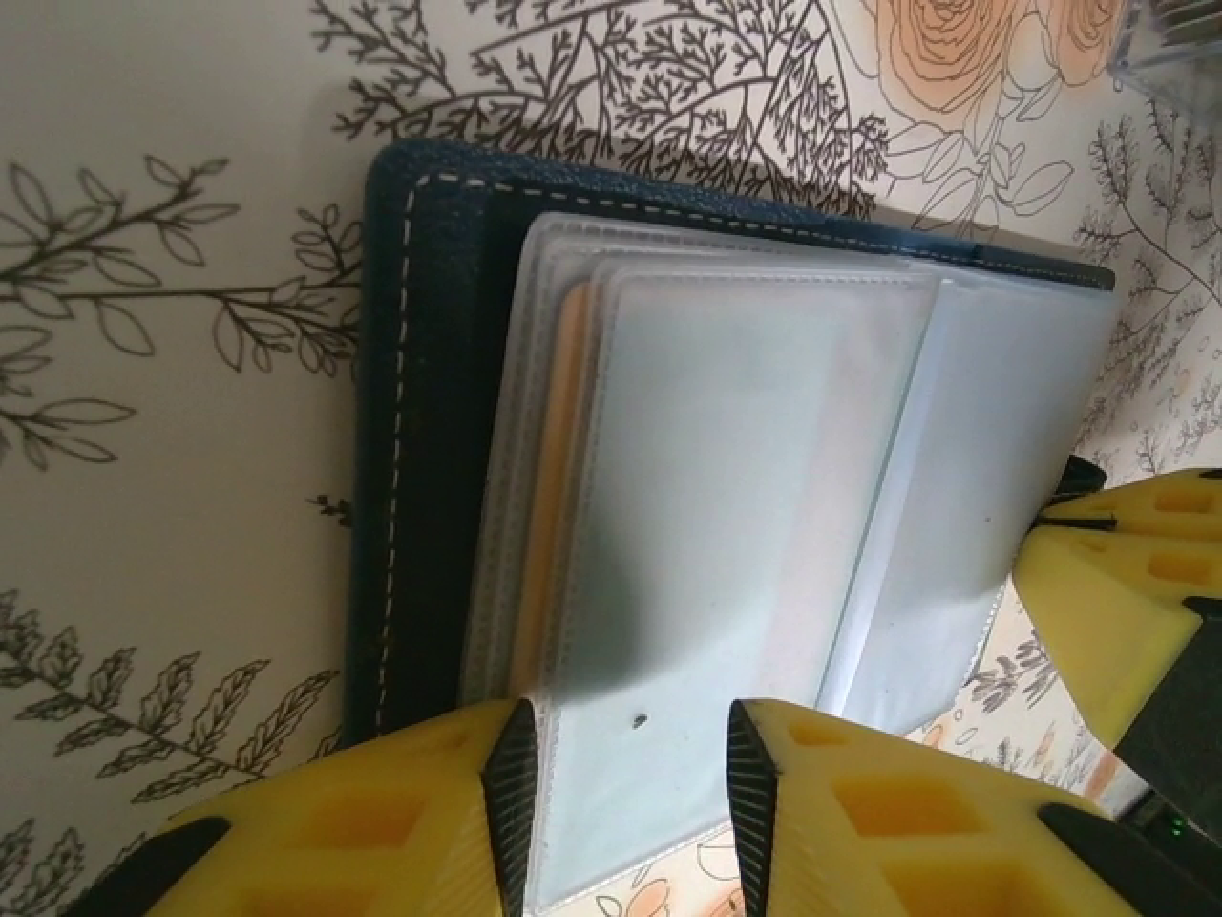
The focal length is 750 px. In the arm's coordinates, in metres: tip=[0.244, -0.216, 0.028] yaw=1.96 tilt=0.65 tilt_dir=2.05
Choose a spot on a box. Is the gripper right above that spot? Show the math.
Box: pixel (1175, 39)
Going straight down, the gripper lands at: (609, 711)
Offset right in the picture ≈ 0.142 m
Offset up in the picture ≈ 0.085 m
Picture right, in the arm's axes = (cos(yaw), sin(yaw)) = (cos(1.96), sin(1.96)) = (-0.379, 0.925)
Picture up, in the arm's axes = (-sin(yaw), cos(yaw)) = (-0.925, -0.379)
Move = offset right × picture right + offset up × picture up = 0.142 × (-0.379, 0.925) + 0.085 × (-0.925, -0.379) = (-0.132, 0.099) m
New position = tip + move = (0.244, -0.216) + (-0.132, 0.099) = (0.112, -0.117) m
Distance to move = √((-0.132)² + 0.099²) = 0.165 m
Lined up (within 0.02 m)? 0.165 ≥ 0.02, so no
